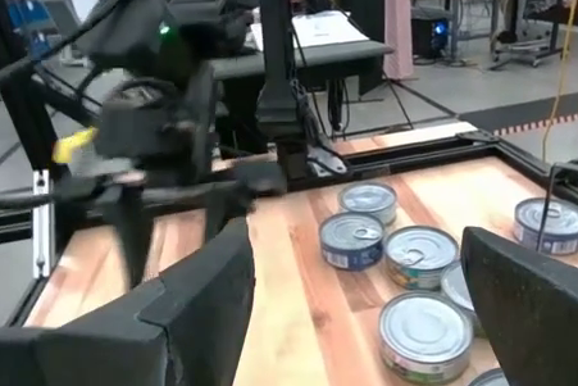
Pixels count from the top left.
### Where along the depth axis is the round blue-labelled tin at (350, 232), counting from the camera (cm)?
Around 53.5 centimeters.

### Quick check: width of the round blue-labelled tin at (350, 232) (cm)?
Around 7.7 centimeters.

